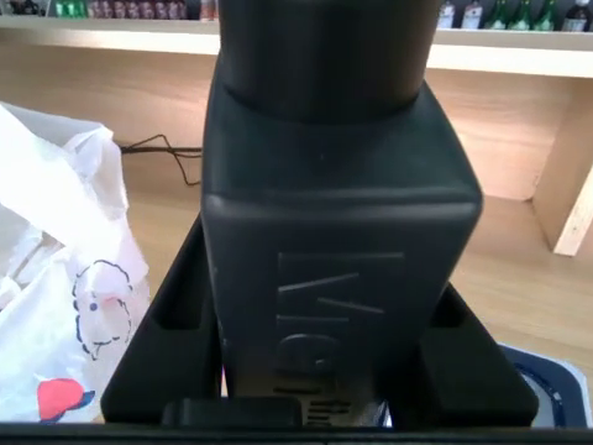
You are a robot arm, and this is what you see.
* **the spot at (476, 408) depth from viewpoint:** 7 centimetres
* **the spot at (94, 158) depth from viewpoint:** 31 centimetres
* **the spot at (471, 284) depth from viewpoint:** 34 centimetres
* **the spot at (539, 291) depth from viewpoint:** 34 centimetres
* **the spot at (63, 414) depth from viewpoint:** 21 centimetres
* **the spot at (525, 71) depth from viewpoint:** 32 centimetres
